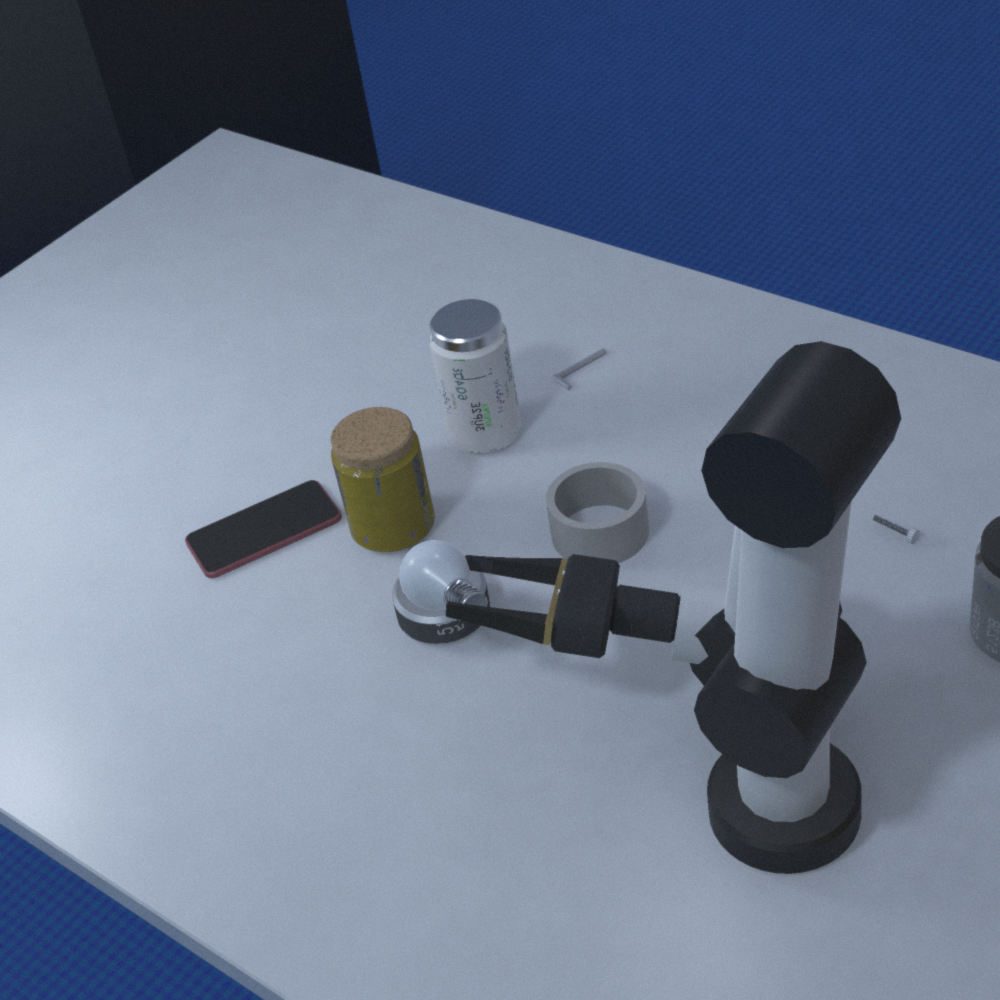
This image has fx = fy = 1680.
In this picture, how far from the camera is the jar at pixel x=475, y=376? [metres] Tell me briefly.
Approximately 1.61 meters.
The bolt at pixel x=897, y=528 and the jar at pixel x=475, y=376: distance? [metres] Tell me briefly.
About 0.42 meters, straight-line.
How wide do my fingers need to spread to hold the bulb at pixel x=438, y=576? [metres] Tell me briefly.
It measures about 0.06 meters.
